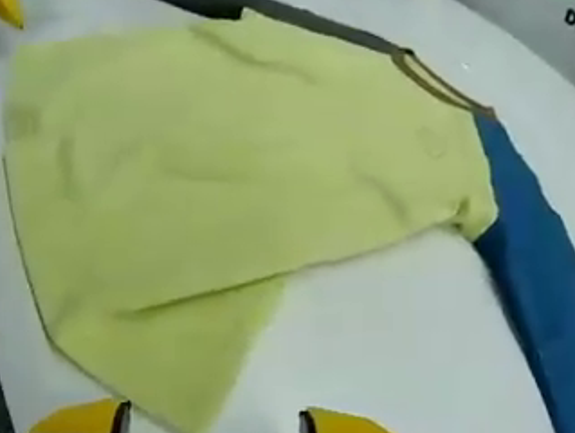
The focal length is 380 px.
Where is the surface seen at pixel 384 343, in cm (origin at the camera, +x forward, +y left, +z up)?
(16.8, -4.7, -5.8)

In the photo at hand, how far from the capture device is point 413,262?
20.6 centimetres

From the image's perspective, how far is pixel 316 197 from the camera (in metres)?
0.214

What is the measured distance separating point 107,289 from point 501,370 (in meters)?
0.206

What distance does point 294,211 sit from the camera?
0.203 m

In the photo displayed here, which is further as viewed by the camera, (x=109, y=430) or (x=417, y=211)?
(x=417, y=211)

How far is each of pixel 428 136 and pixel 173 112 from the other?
0.200 m

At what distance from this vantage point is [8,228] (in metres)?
0.158

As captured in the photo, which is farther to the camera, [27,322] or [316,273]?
[316,273]

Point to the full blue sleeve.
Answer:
[556, 325]

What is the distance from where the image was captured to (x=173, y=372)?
13.4 centimetres

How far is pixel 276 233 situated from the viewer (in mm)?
190

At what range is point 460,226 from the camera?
0.233m

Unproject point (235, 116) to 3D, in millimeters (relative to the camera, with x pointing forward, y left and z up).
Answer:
(255, 34, 69)

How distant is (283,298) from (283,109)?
0.506ft

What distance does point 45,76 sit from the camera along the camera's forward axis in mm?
245

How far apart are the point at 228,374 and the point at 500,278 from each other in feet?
0.574

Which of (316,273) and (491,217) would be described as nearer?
(316,273)
